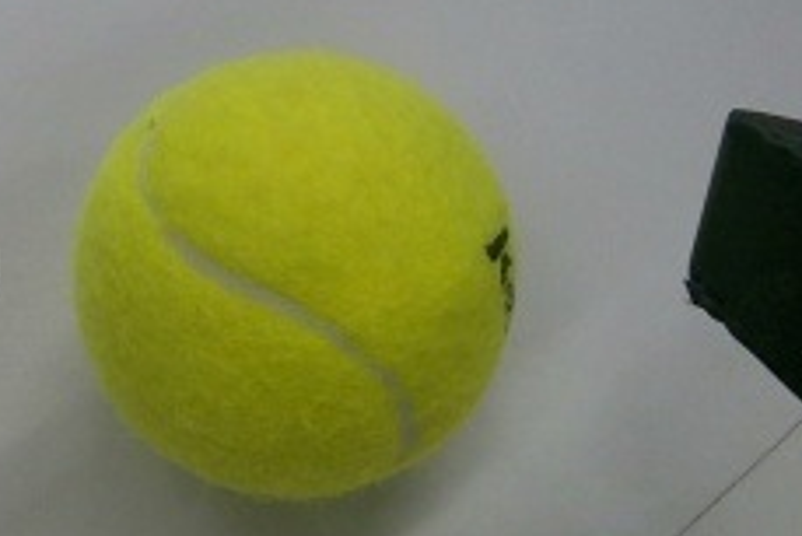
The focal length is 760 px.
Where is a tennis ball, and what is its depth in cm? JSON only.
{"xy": [295, 243], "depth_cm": 8.7}
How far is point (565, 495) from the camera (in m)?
0.136
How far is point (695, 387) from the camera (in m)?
0.148
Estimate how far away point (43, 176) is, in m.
0.156
